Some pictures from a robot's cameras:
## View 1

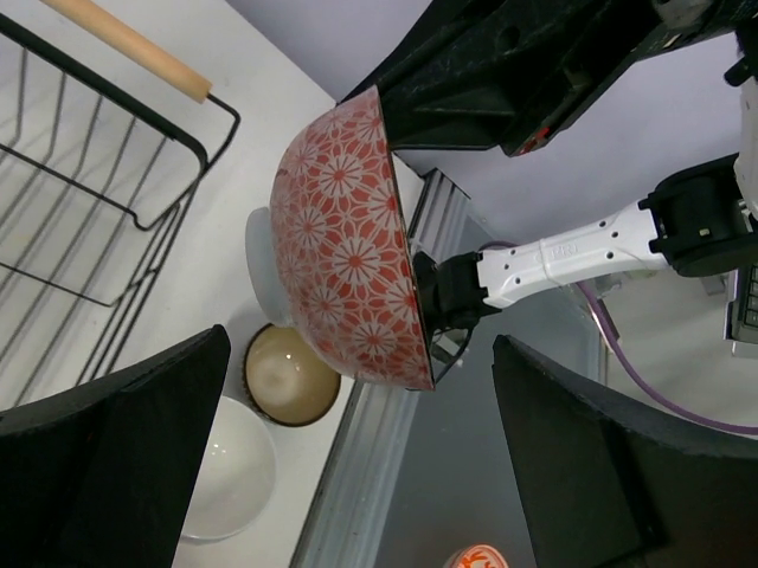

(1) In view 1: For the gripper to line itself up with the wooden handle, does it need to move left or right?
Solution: left
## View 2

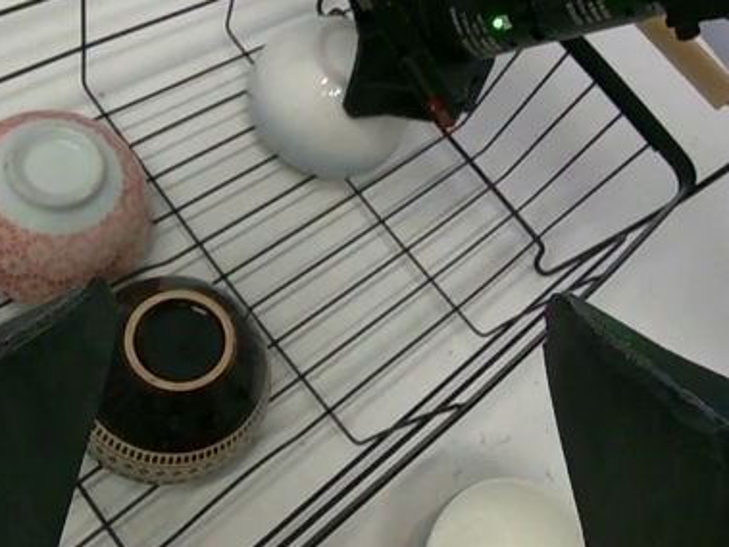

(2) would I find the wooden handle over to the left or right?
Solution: right
